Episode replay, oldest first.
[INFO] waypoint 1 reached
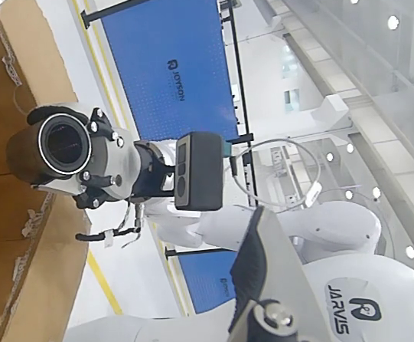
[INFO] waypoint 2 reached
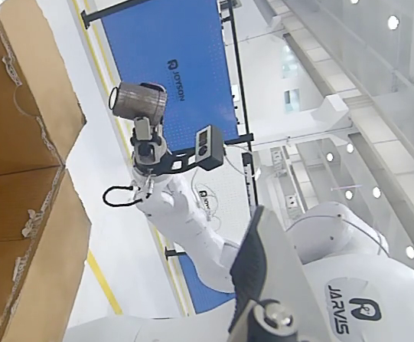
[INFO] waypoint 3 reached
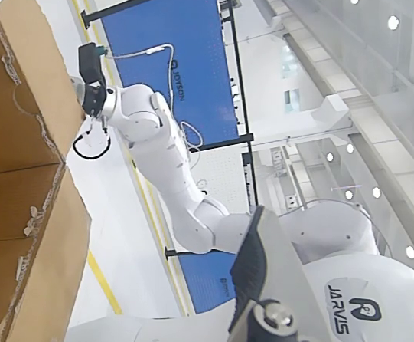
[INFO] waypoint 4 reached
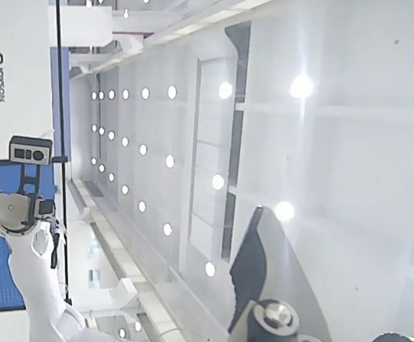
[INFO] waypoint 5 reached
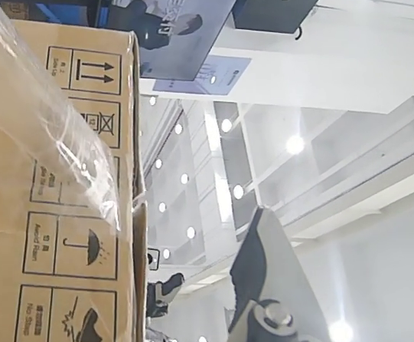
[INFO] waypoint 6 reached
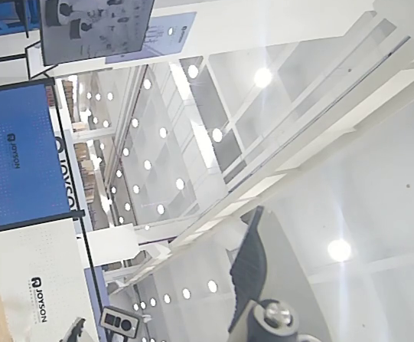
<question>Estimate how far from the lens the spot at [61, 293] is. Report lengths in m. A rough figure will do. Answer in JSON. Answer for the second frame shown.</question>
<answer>{"answer_m": 0.4}</answer>
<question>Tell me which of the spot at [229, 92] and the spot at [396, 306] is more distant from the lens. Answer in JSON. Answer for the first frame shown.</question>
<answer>{"answer": "spot at [229, 92]"}</answer>
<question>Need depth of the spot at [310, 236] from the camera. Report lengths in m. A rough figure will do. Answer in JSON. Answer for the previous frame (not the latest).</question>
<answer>{"answer_m": 5.6}</answer>
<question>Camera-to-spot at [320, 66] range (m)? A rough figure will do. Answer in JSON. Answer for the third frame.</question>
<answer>{"answer_m": 7.2}</answer>
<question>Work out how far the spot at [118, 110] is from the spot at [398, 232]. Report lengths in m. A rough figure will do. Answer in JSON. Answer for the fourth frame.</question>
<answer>{"answer_m": 5.4}</answer>
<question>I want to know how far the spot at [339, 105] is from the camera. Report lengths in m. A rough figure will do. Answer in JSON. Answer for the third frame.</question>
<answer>{"answer_m": 6.8}</answer>
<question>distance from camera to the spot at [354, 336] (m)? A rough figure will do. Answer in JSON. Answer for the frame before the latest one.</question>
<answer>{"answer_m": 4.9}</answer>
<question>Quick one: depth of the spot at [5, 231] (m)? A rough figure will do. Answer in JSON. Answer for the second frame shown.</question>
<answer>{"answer_m": 0.4}</answer>
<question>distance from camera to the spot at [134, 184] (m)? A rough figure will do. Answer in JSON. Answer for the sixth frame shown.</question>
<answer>{"answer_m": 6.5}</answer>
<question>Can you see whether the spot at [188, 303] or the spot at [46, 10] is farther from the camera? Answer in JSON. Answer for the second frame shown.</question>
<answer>{"answer": "spot at [188, 303]"}</answer>
